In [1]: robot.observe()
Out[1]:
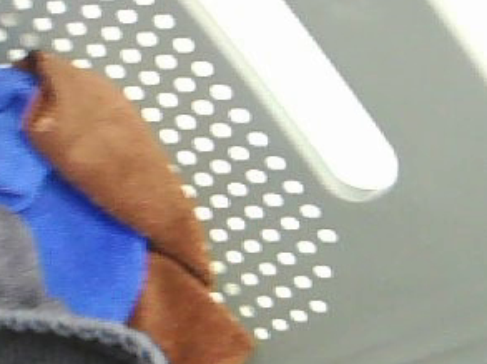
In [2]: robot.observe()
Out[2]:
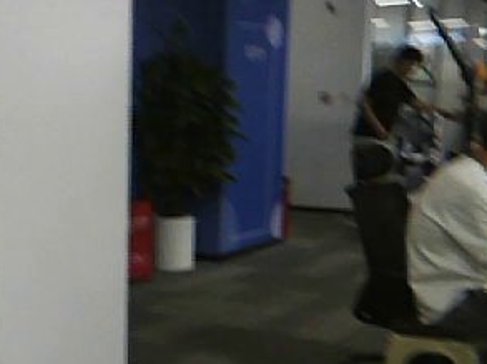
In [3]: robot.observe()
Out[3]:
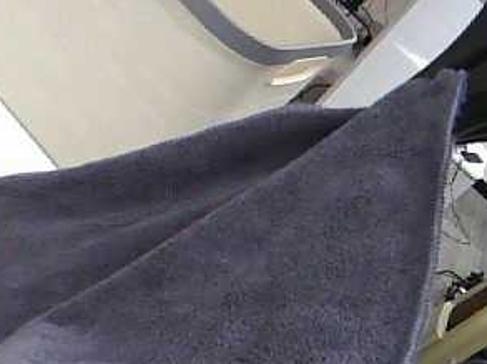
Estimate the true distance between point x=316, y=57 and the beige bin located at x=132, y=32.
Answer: They're about 6.4 inches apart.
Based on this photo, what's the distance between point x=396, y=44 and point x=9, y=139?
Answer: About 54.8 inches.
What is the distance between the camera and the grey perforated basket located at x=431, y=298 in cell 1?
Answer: 10.6 inches.
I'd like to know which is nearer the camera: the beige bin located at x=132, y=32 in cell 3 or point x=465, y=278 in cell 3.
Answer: Looks like the beige bin located at x=132, y=32 in cell 3.
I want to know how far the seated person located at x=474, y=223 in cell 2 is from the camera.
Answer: I'd say 111.1 inches.
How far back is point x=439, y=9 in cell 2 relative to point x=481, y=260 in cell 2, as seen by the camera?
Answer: Something like 175.8 inches.
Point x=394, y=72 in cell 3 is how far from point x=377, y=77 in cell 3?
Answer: The distance is about 1.5 inches.
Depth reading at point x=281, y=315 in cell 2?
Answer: Roughly 190.8 inches.
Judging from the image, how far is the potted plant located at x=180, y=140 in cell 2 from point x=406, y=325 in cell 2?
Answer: 123.6 inches or so.
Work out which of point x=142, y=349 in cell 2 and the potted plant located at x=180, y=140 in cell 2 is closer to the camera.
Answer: It's point x=142, y=349 in cell 2.
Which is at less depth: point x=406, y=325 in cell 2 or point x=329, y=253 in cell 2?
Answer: Point x=406, y=325 in cell 2 is nearer.
